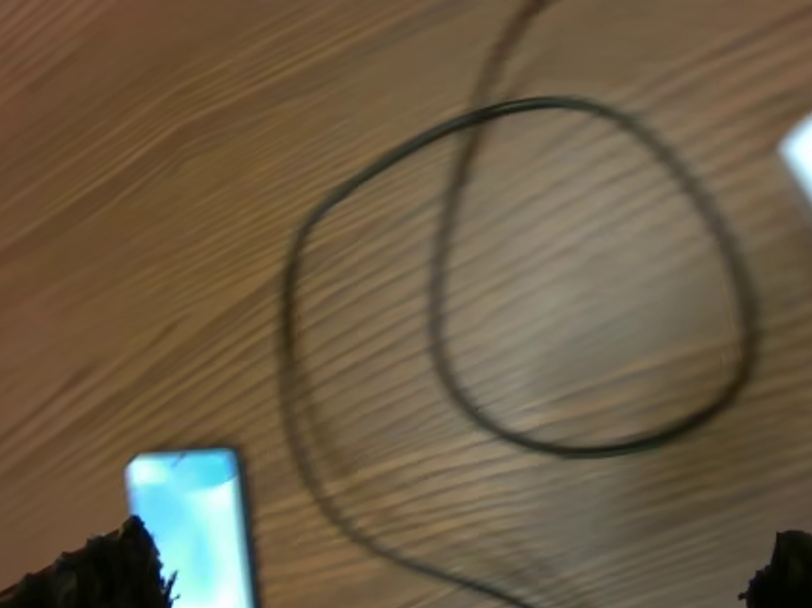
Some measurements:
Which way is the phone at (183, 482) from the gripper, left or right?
left
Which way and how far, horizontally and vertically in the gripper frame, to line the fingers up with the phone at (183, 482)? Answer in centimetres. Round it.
left by 17 cm and down by 15 cm
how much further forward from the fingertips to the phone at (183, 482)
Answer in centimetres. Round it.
21 cm
